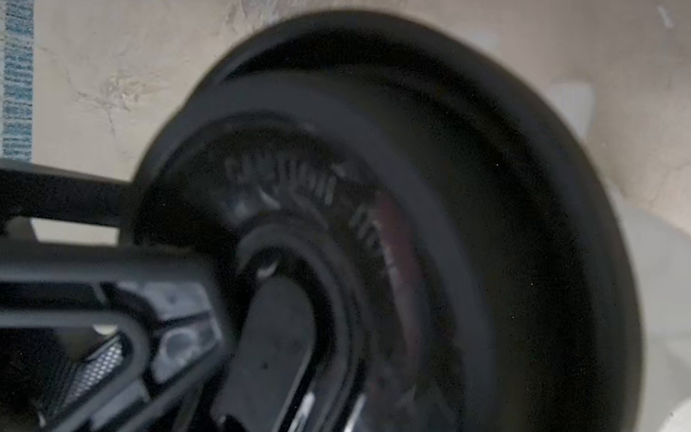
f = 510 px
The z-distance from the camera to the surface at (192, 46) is 0.347 metres.
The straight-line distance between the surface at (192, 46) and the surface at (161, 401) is 0.302 metres.
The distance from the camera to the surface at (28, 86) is 0.526 metres.
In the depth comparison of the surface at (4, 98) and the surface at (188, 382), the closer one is the surface at (188, 382).
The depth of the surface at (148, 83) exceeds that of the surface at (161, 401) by 0.292 metres.
